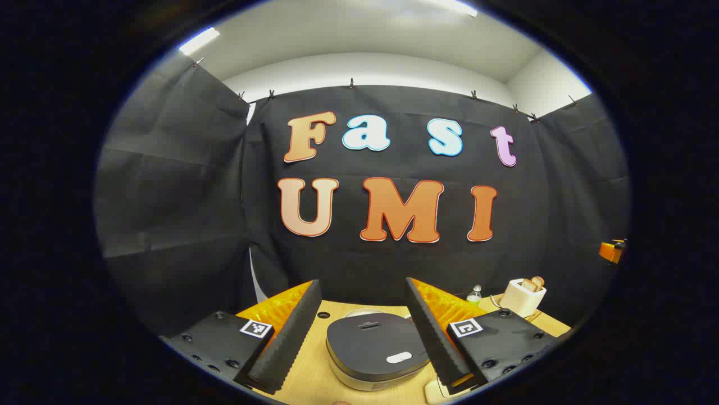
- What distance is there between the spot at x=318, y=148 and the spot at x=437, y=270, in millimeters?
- approximately 890 millimeters
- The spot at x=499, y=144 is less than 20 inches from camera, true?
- nope
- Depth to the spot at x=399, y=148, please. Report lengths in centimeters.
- approximately 78.8 centimeters
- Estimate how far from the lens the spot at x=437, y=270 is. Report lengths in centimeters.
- approximately 75.4 centimeters
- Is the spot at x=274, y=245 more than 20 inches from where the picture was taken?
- yep
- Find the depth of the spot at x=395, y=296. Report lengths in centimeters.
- approximately 77.4 centimeters
